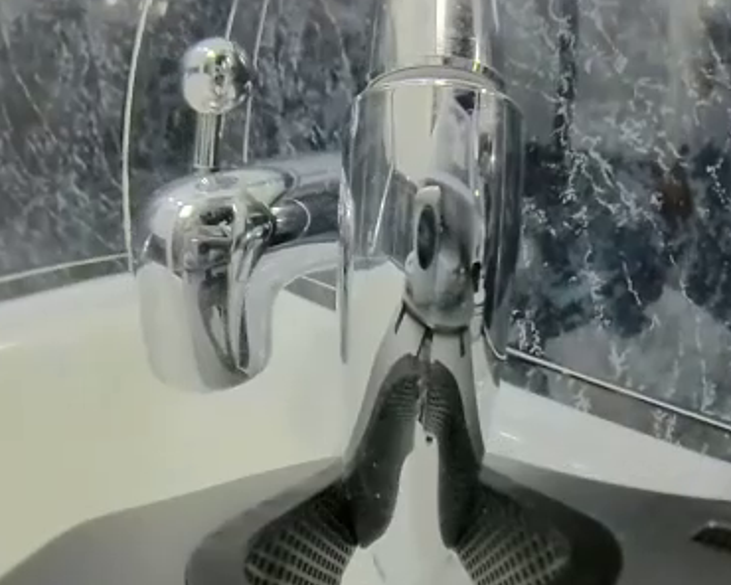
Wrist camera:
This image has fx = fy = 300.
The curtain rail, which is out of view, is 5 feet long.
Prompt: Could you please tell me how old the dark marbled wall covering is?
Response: Can't tell from the photo

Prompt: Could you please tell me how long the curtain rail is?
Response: The curtain rail is 5 feet long.

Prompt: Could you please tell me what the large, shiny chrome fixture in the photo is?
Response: A tap

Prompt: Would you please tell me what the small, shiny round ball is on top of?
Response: The ball is on top of a thin metal stem.

Prompt: In this picture, how far from the camera is the bath tap at x=218, y=269?
Response: approximately 7.6 centimeters

